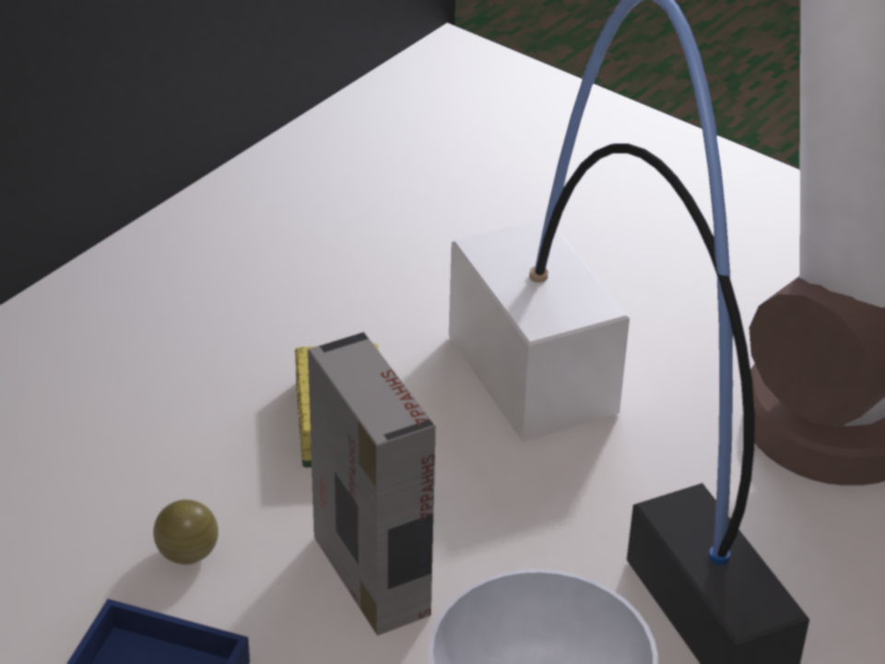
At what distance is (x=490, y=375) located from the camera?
135.9 centimetres

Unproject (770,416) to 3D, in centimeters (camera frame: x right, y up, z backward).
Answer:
(22.9, -5.9, -131.1)

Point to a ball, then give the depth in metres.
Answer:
(185,531), 1.210 metres

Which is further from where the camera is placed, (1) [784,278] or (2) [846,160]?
(1) [784,278]

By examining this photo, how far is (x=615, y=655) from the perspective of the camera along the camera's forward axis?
3.804ft

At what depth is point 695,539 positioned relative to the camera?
3.894 feet

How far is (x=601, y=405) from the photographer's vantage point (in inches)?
52.95

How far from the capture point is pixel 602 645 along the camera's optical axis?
1.167m

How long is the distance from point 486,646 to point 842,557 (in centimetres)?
25.9

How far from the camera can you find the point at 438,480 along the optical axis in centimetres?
130.4

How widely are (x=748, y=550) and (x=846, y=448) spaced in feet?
0.482

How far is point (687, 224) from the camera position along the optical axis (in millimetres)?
1543

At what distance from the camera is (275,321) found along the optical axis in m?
1.435

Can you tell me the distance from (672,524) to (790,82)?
202.0 centimetres

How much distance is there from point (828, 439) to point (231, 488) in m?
0.414

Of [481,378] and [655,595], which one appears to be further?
[481,378]

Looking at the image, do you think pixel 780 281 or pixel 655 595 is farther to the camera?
pixel 780 281

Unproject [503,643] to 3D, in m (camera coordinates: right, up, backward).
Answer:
(0.039, -0.195, -1.176)
